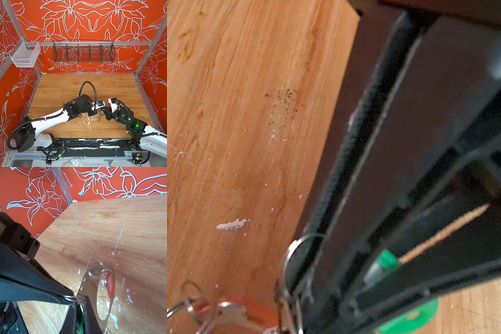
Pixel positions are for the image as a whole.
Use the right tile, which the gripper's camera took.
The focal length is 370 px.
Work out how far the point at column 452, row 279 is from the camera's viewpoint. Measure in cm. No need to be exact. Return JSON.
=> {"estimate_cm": 10}
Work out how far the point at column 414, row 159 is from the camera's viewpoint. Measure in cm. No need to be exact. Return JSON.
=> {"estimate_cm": 7}
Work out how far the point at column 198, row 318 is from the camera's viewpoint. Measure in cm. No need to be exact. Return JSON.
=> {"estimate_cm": 30}
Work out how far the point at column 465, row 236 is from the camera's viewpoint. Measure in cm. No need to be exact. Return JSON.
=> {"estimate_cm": 10}
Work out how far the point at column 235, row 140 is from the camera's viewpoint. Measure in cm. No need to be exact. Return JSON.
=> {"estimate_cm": 38}
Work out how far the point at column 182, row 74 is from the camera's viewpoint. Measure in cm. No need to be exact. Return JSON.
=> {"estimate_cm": 44}
